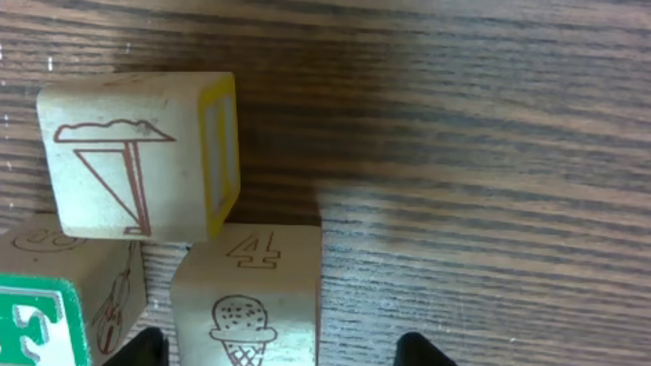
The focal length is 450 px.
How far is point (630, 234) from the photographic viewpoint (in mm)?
114

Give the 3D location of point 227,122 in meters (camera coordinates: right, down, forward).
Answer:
(-0.021, -0.013, 0.095)

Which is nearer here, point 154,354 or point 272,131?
point 154,354

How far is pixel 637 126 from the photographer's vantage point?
0.345ft

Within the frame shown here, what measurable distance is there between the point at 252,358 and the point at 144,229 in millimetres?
36

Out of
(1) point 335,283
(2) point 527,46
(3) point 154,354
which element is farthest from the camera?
(1) point 335,283

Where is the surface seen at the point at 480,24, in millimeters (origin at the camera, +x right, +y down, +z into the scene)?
(33, -34, 99)

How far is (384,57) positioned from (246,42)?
0.031 meters

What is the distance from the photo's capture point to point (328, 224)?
11.5 centimetres

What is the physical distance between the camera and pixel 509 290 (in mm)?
120

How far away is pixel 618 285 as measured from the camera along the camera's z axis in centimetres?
11.9

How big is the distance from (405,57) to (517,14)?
0.96 inches

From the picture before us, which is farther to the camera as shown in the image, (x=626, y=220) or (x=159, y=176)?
(x=626, y=220)

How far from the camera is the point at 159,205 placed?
8.2 cm

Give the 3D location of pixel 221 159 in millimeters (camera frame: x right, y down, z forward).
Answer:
(-22, -5, 92)

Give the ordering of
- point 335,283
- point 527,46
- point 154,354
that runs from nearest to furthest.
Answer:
1. point 154,354
2. point 527,46
3. point 335,283

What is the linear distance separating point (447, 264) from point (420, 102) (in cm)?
4.3

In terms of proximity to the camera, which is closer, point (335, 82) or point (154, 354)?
point (154, 354)

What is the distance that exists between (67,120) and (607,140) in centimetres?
11.4

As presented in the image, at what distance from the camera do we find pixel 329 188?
0.112 metres

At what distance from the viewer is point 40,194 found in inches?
4.53

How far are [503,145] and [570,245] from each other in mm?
32

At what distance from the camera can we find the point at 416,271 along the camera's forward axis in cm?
11.9
